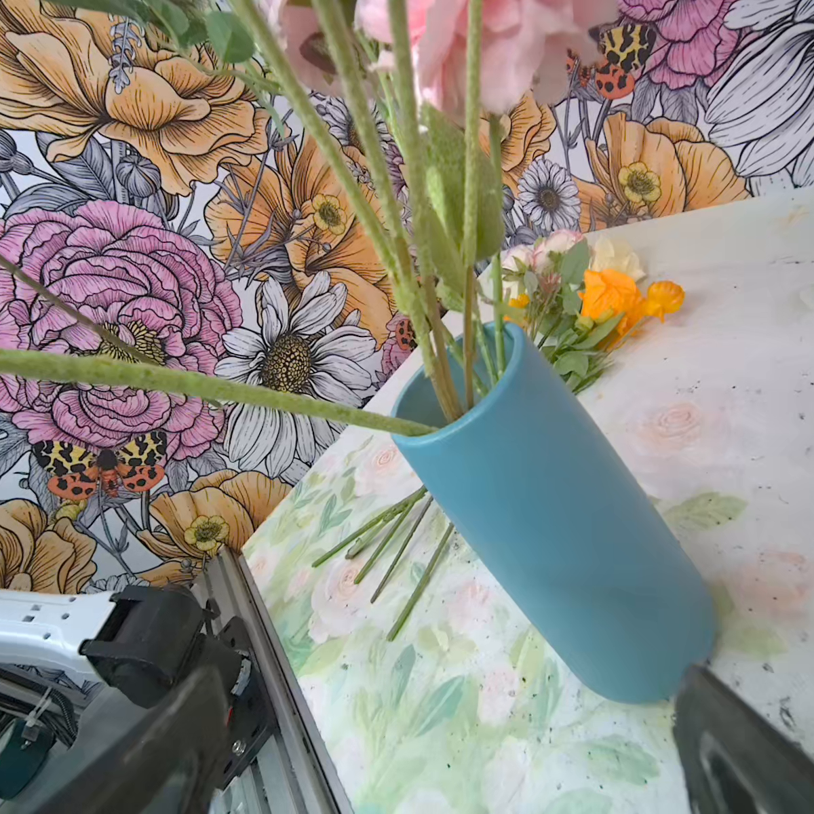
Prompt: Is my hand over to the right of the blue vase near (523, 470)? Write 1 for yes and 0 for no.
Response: 0

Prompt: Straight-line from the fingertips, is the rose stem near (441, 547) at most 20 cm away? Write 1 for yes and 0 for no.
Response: 0

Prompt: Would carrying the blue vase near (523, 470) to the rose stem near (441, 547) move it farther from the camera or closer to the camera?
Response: Farther.

